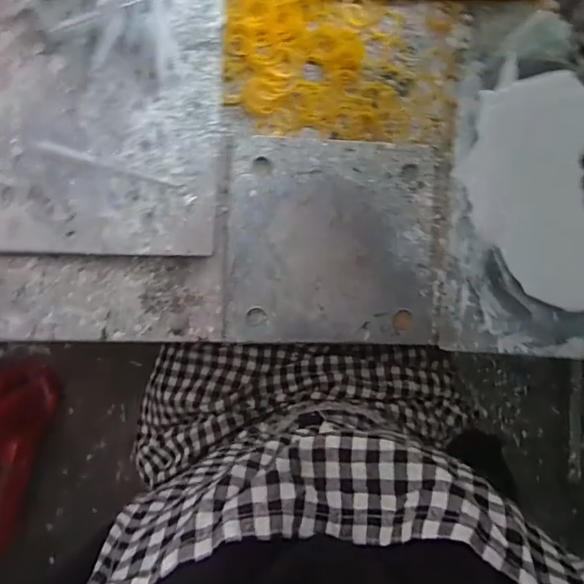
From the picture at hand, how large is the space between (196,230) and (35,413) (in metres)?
0.757

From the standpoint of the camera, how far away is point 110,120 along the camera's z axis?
0.432 meters

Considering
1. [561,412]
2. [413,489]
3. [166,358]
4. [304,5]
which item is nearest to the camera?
[413,489]

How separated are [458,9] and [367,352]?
36.8 centimetres

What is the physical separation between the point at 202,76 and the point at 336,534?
0.364 m

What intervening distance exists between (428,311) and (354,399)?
0.385 ft

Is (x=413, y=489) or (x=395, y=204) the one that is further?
(x=395, y=204)

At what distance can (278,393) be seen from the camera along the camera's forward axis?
534 millimetres

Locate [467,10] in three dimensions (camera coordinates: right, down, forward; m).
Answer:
(0.171, -0.275, 0.452)

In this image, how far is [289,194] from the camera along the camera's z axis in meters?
0.463

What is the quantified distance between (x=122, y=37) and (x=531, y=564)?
447 mm

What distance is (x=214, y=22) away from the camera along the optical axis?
0.422 meters

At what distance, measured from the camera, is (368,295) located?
1.591 feet

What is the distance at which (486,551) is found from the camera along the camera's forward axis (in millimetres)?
244

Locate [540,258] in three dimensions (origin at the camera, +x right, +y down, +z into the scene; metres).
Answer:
(0.313, -0.045, 0.625)

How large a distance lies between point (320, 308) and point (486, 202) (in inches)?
7.80

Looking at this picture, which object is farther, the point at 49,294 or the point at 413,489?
the point at 49,294

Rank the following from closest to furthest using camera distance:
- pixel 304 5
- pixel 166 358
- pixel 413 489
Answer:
pixel 413 489 < pixel 304 5 < pixel 166 358

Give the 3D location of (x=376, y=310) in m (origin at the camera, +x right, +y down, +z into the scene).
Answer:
(0.081, 0.014, 0.487)

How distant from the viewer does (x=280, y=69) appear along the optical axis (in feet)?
1.466

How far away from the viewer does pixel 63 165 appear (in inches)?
17.00

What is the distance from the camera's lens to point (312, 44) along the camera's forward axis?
44.5cm
